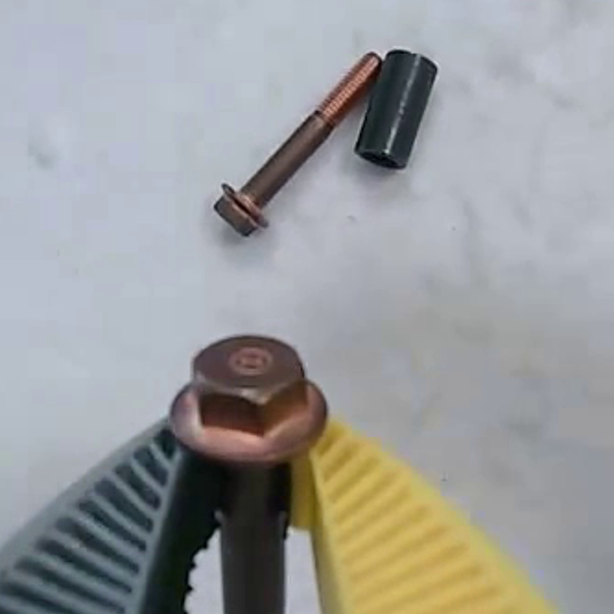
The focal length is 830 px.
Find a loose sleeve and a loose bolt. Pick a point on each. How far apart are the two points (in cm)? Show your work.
Loose sleeve: pixel (399, 106), depth ≈ 26.4 cm
Loose bolt: pixel (297, 148), depth ≈ 27.4 cm
Difference in the image plane ≈ 3.4 cm
Depth difference = 27.4 - 26.4 = 1.0 cm
Straight-line distance = √(difference in the image plane² + depth difference²) = √(3.4² + 1.0²) = 3.5 cm
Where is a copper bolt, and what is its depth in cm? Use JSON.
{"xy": [251, 402], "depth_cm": 11.0}
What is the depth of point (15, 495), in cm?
30.1
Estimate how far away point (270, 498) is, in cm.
11.6
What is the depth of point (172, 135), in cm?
29.5
